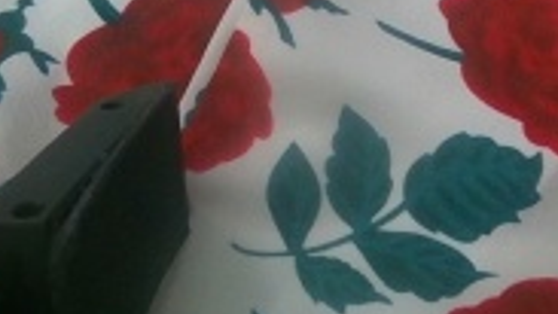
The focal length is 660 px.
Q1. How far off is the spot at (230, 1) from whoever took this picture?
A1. 0.121 meters, roughly.

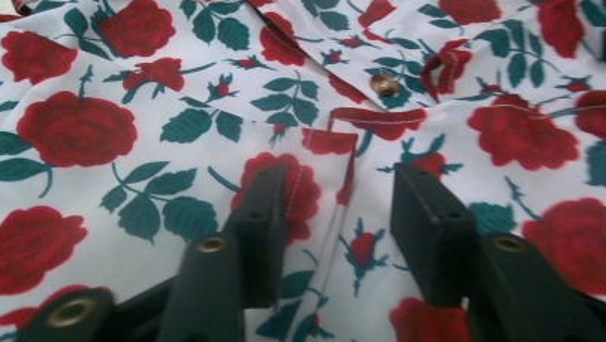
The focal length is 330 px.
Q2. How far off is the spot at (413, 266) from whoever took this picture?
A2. 0.081 meters, roughly.

